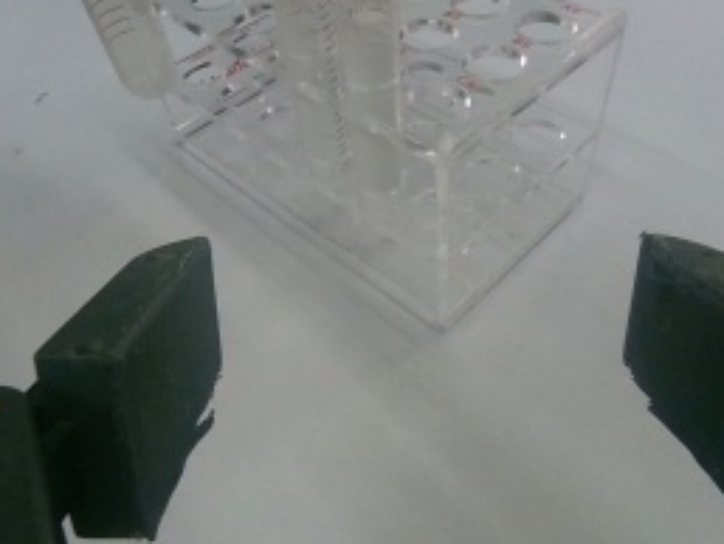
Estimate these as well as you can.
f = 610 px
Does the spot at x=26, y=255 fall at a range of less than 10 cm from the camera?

no

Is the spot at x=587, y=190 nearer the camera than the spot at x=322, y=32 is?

no

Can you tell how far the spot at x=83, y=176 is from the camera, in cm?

about 26.3 cm

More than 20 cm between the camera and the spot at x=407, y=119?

no

